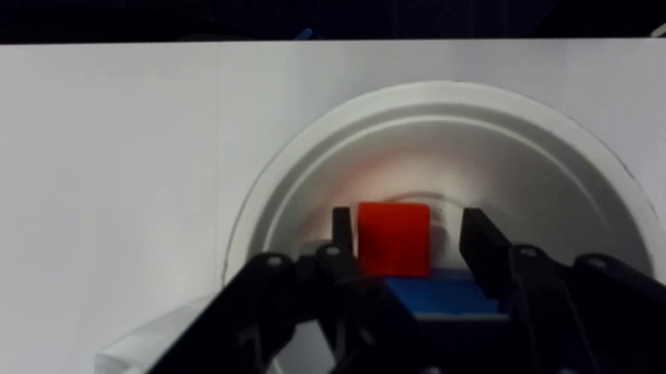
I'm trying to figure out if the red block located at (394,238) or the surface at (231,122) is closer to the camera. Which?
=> red block located at (394,238)
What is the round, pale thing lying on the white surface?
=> It looks like a shallow plate or bowl with a raised rim.
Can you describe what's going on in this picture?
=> A black robotic gripper reaches in from the bottom of the view over a round, pale dish on a white surface. Between its fingers are a bright red block and a blue object. The area beyond the white surface is dark.
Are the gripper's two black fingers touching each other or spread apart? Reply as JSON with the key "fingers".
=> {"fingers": "spread apart"}
